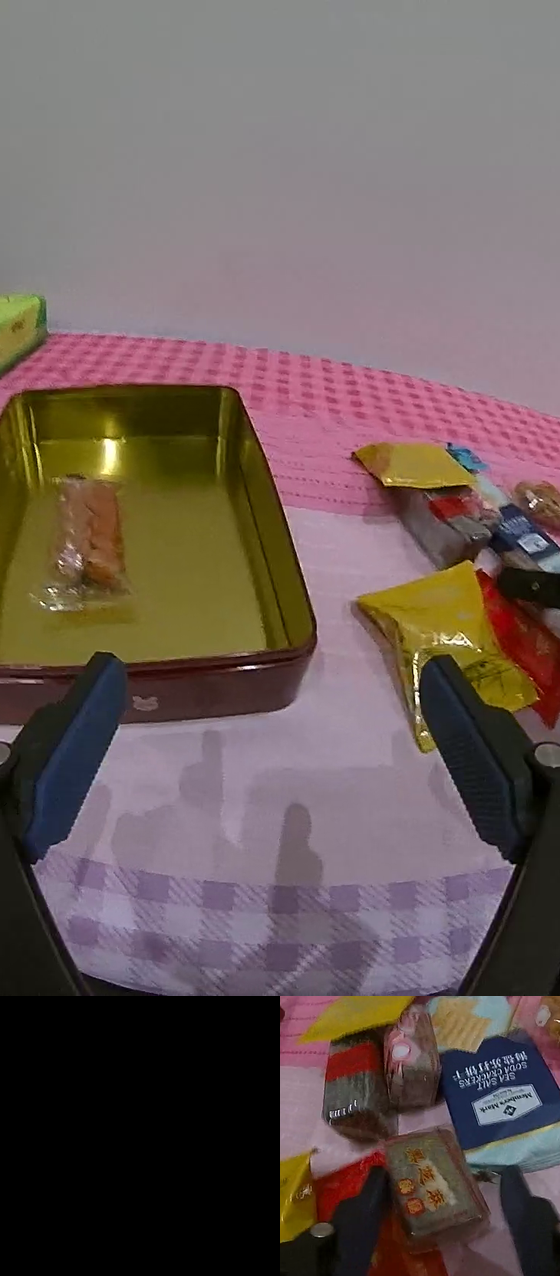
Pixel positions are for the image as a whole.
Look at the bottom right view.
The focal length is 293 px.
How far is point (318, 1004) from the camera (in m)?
0.25
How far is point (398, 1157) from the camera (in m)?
0.11
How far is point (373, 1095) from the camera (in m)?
0.13
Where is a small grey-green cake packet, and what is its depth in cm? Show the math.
Location: (436, 1185)
Edge pixels: (394, 1201), (471, 1175)
Span in pixels = √((471 − 394)² + (1201 − 1175)²) = 81 px
True span ≈ 3.1 cm
Depth = focal length × true span ÷ span in pixels = 293 × 3.1 ÷ 81 = 11.2 cm
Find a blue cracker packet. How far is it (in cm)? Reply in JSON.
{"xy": [508, 1099], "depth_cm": 13.0}
